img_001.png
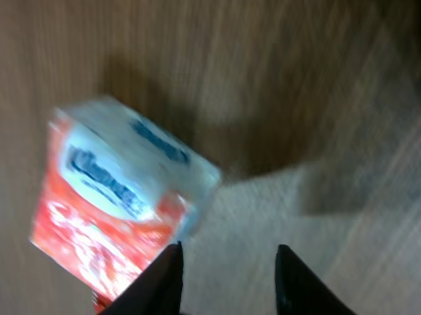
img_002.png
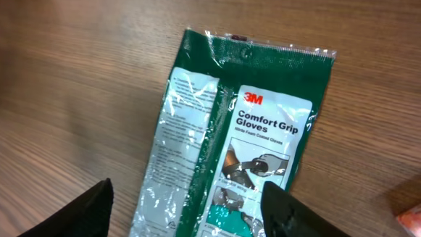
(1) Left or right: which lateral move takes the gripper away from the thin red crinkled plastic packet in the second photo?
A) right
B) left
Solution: B
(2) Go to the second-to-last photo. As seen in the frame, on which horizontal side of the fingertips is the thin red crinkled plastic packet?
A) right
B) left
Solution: B
